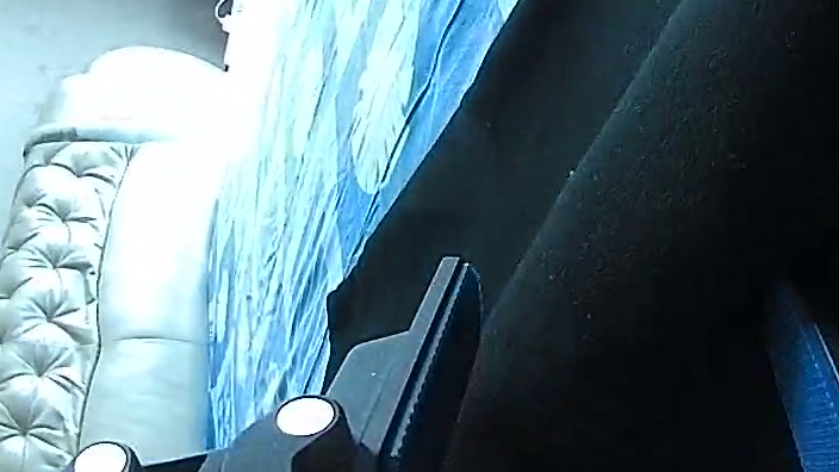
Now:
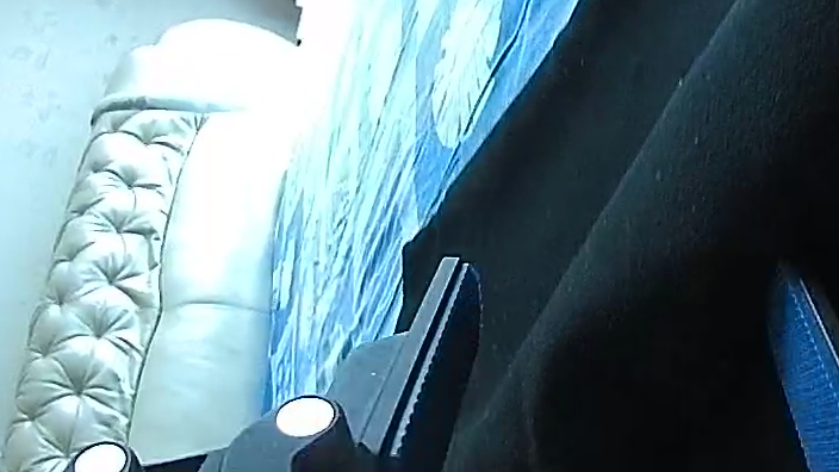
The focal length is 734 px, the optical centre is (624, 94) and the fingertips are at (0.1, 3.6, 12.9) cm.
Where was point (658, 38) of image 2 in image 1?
[563, 101]
